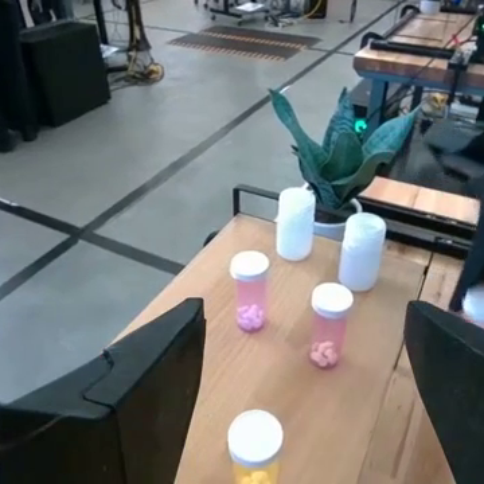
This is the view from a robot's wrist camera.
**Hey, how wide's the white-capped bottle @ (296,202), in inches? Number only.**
1.2

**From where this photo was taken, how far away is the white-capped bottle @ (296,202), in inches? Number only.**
14.7

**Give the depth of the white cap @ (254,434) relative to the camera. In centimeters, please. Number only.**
20.6

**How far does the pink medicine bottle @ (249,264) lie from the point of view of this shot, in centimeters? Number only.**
30.5

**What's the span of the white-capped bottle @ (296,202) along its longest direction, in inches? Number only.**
2.6

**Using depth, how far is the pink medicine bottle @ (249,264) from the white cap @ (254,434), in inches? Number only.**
4.9

